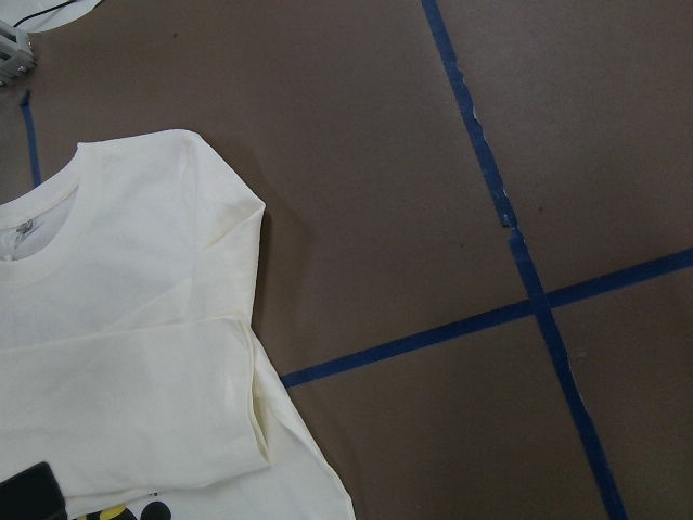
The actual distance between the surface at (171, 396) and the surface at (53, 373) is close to 5.4 inches.
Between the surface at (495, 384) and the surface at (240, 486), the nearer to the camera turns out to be the surface at (495, 384).
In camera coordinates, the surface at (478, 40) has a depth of 13.9 inches.
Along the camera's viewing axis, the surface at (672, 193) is 11.8 inches out.
